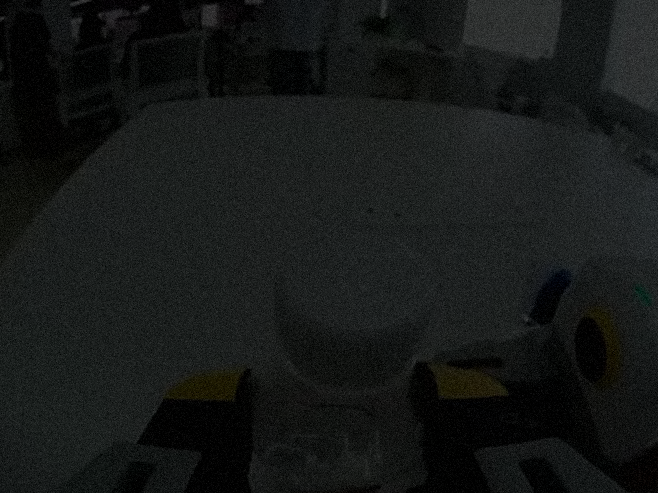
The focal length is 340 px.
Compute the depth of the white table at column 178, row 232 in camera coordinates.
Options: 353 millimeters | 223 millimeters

353 millimeters

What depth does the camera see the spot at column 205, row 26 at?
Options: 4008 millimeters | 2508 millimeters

2508 millimeters

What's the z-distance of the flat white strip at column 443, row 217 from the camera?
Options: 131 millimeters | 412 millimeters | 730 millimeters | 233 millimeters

412 millimeters

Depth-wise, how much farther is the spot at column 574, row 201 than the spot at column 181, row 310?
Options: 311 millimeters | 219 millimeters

219 millimeters

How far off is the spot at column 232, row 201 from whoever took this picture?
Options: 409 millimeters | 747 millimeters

409 millimeters

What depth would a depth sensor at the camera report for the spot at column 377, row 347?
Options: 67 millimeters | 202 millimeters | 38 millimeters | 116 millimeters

67 millimeters

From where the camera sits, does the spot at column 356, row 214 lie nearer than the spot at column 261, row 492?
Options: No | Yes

No

